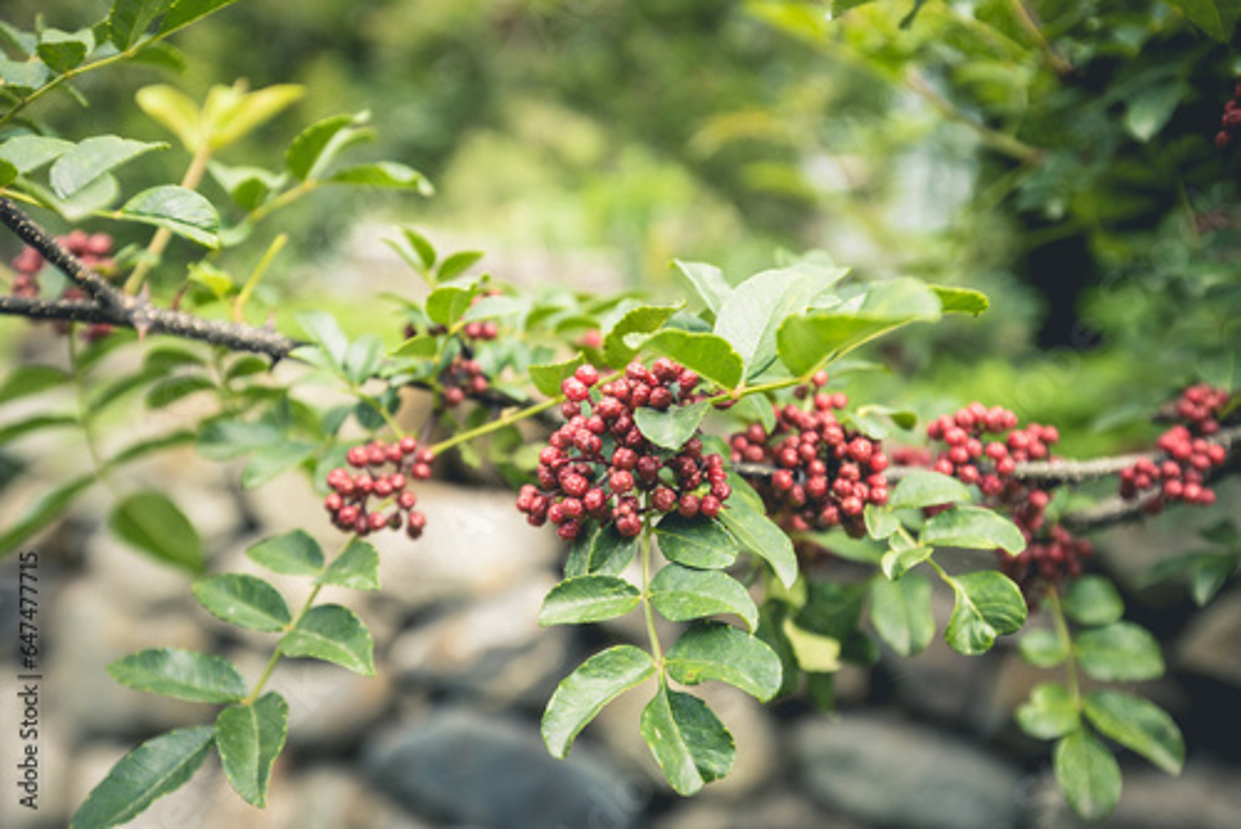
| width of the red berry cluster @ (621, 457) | 2.1 inches |
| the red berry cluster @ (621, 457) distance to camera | 9.1 inches |
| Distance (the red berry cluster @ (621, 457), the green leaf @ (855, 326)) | 2.6 inches |
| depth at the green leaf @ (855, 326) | 7.7 inches |
